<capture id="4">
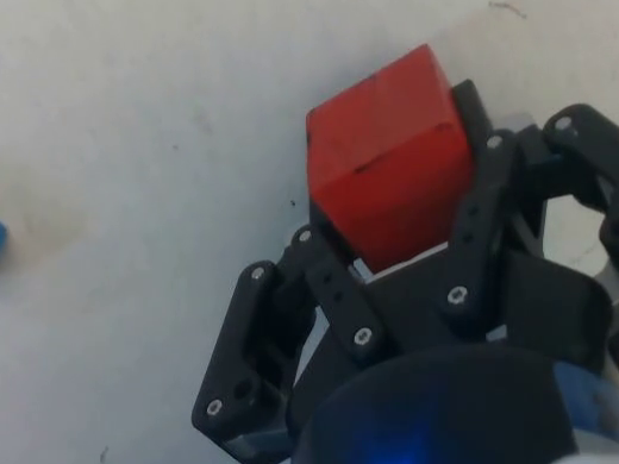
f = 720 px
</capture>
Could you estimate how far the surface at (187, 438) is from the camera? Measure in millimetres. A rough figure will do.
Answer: Around 430 mm
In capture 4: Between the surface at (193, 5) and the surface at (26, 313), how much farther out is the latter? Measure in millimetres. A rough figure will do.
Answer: Around 90 mm
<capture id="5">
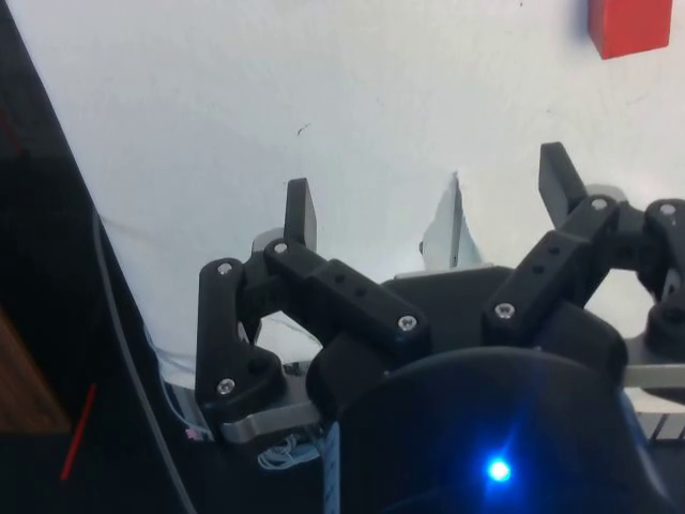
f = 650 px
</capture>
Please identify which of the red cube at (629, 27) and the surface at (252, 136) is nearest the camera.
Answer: The red cube at (629, 27)
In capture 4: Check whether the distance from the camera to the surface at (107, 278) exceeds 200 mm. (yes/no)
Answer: Yes
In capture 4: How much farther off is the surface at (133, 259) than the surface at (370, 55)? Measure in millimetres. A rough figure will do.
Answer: Around 59 mm
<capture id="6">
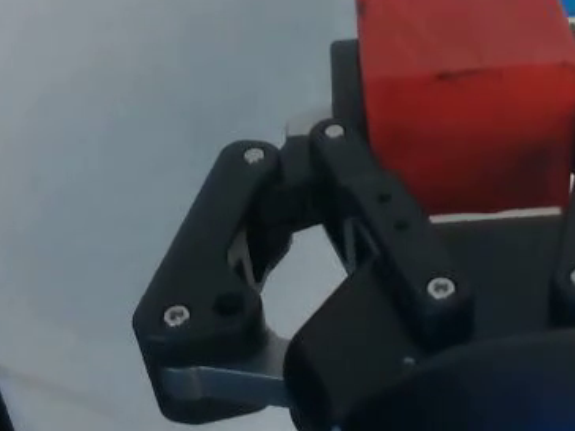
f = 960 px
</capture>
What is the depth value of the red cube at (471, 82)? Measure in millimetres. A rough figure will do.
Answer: Around 185 mm
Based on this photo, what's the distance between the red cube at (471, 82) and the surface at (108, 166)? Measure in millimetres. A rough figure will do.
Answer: Around 292 mm
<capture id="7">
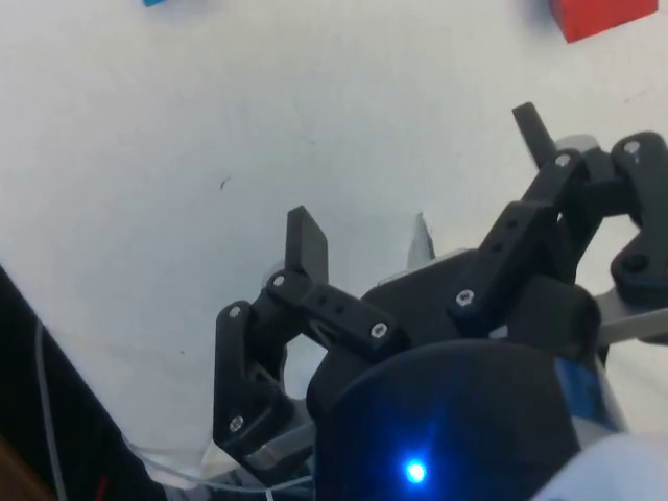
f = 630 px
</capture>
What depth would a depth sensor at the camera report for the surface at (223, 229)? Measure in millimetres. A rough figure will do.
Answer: Around 525 mm
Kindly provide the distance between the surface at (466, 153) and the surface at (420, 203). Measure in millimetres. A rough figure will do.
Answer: Around 53 mm
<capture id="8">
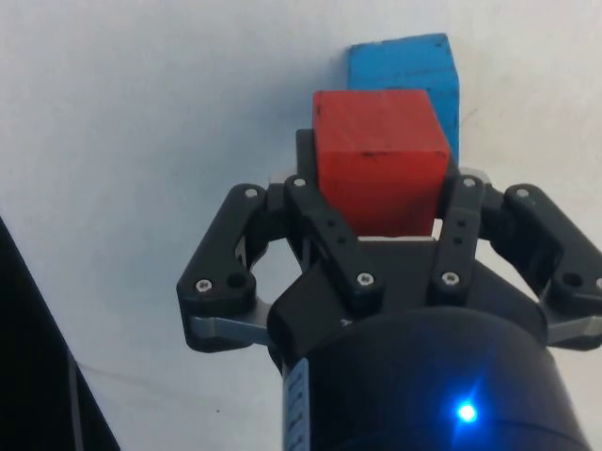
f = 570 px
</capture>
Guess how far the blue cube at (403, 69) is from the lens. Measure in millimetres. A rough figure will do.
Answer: Around 268 mm
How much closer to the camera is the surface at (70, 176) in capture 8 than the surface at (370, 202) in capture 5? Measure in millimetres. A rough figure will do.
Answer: 302 mm
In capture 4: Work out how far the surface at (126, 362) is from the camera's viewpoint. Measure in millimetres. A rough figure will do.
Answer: Around 392 mm
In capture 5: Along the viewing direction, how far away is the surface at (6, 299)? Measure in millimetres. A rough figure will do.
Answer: Around 1257 mm
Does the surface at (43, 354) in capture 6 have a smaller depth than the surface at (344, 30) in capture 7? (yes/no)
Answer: No
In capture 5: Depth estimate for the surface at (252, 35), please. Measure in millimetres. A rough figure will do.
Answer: Around 550 mm
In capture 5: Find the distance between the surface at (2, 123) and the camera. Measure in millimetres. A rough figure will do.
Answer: Around 1536 mm
